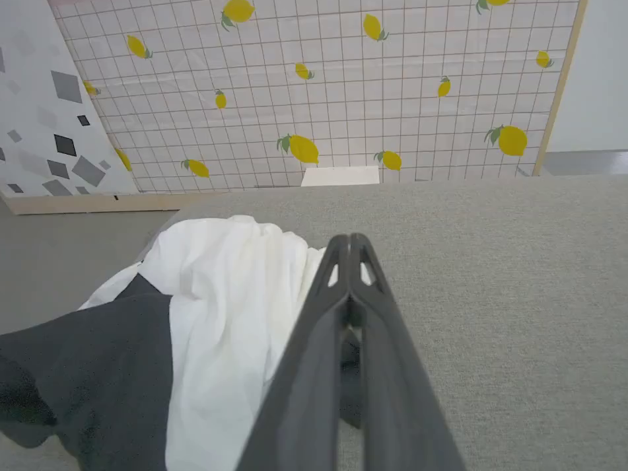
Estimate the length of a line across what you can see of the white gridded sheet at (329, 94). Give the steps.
Actual size ~ 121.1 cm
Endpoints: (100, 94), (554, 94)
Size in the image = 554 - 100 = 454 px
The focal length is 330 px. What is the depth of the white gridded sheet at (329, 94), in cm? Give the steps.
Depth = focal length * actual size / size in the image = 330 * 121.1 / 454 = 88.0 cm
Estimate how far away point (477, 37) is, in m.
0.75
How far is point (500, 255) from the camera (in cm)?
30.0
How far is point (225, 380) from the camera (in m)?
0.16
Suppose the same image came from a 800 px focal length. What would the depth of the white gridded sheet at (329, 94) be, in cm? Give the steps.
Depth = focal length * actual size / size in the image = 800 * 121.1 / 454 = 213.4 cm
